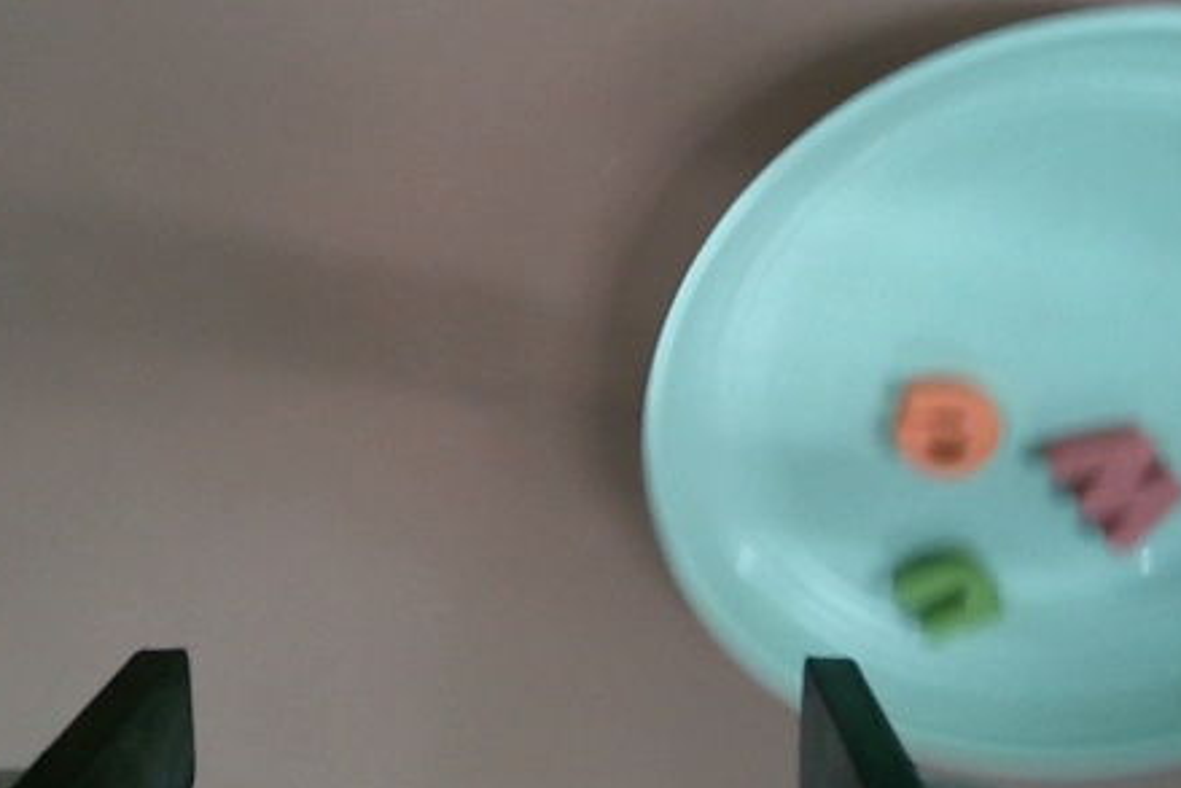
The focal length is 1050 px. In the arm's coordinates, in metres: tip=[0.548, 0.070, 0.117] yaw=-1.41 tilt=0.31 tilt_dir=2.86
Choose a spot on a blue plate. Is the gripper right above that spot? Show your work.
Blue plate: pixel (1150, 216)
Spot straight below the gripper: (590, 351)
Gap right in the image ≈ 0.130 m
Gap up in the image ≈ 0.045 m
Image right, in the arm's axes = (cos(yaw), sin(yaw)) = (cos(-1.41), sin(-1.41)) = (0.160, -0.987)
Image up, in the arm's axes = (-sin(yaw), cos(yaw)) = (0.987, 0.160)
Move = gap right × image right + gap up × image up = 0.130 × (0.160, -0.987) + 0.045 × (0.987, 0.160) = (0.065, -0.121) m
Target = tip + move = (0.548, 0.070) + (0.065, -0.121) = (0.613, -0.051) m
Distance to move = √(0.065² + (-0.121)²) = 0.137 m
Lined up (within 0.02 m)? 0.137 ≥ 0.02, so no
